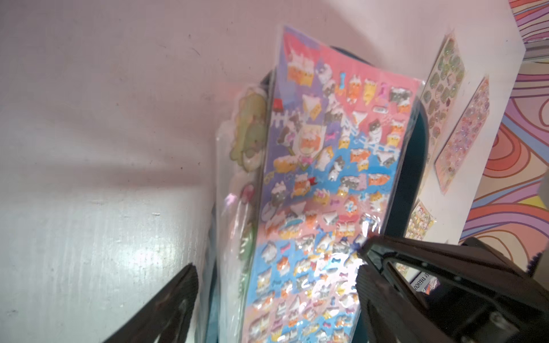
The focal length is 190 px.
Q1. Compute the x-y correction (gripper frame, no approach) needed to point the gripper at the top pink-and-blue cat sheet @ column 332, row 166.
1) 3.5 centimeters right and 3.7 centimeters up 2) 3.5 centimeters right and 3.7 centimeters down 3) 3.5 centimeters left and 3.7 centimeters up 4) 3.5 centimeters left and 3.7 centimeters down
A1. 1) 3.5 centimeters right and 3.7 centimeters up

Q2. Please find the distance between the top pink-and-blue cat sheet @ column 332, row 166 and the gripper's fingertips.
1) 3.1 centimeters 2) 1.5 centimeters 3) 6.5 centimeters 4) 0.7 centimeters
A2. 3) 6.5 centimeters

